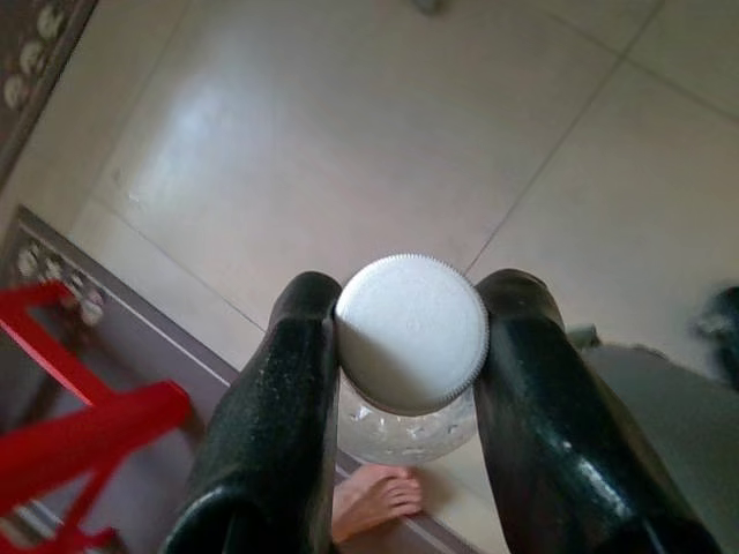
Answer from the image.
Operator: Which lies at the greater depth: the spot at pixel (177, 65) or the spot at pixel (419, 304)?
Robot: The spot at pixel (177, 65).
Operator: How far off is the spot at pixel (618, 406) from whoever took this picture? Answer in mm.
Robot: 62 millimetres.
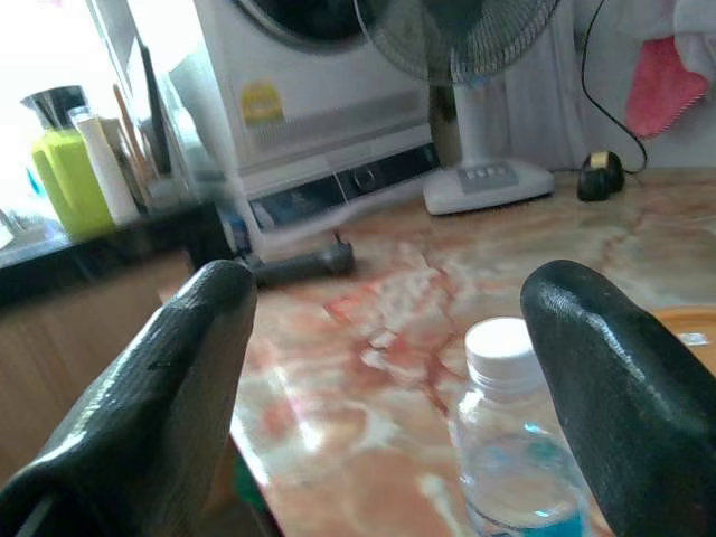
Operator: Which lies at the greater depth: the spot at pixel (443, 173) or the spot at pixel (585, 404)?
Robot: The spot at pixel (443, 173).
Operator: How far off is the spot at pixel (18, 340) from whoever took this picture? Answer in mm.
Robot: 877 millimetres.
